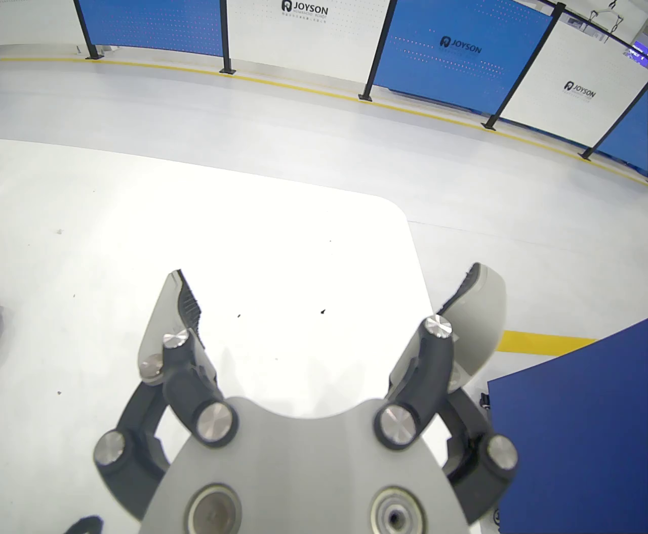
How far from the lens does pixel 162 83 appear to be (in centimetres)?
204.1

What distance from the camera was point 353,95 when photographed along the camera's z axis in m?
2.45

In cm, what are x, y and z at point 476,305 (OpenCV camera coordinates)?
(6.1, 1.7, 8.6)

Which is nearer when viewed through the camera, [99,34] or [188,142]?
[188,142]

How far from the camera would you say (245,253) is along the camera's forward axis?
31.4cm

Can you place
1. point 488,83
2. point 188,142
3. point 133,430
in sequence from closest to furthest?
1. point 133,430
2. point 188,142
3. point 488,83

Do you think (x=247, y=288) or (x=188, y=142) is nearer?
(x=247, y=288)

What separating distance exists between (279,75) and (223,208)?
2.68 metres

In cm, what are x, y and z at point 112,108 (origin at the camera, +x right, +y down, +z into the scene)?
(-145.4, -109.1, 168.0)

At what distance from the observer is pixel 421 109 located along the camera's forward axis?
2.52 metres

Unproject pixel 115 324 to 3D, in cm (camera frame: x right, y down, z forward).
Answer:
(-19.6, 6.6, 23.6)

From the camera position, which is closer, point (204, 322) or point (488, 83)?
point (204, 322)

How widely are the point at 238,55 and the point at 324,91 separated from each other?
0.89 meters

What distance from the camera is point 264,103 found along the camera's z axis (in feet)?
6.64

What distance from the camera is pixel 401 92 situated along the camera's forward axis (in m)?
2.51

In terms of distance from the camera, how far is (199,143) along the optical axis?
5.097ft

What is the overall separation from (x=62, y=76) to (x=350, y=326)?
3.29m

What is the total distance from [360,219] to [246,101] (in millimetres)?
2137

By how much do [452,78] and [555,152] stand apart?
1571 millimetres

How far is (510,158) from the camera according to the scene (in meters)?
2.21

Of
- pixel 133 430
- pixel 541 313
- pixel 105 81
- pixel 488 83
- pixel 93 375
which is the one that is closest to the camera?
pixel 133 430

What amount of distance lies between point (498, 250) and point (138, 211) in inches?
68.39

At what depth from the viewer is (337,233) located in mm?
362
